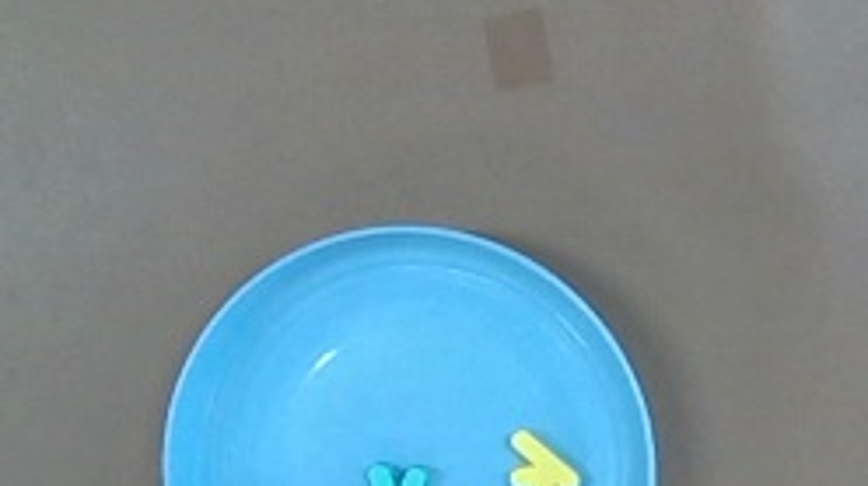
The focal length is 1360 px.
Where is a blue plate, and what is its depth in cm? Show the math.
Location: (397, 351)
Edge pixels: (166, 472), (652, 472)
Apparent span = 652 - 166 = 486 px
Physical span ≈ 19.6 cm
Depth = focal length · physical span / apparent span = 1360 · 19.6 / 486 = 54.8 cm
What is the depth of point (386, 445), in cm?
56.0
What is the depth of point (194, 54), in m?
0.553
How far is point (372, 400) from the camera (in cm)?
55.8
